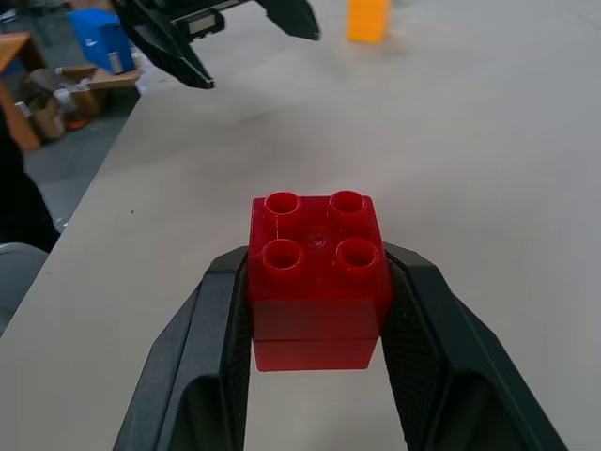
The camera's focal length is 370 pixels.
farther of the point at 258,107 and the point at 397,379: the point at 258,107
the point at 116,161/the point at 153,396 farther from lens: the point at 116,161
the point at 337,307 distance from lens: 0.08 m
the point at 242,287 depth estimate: 0.08 m
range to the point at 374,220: 0.09 m
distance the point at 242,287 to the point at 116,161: 0.20 m
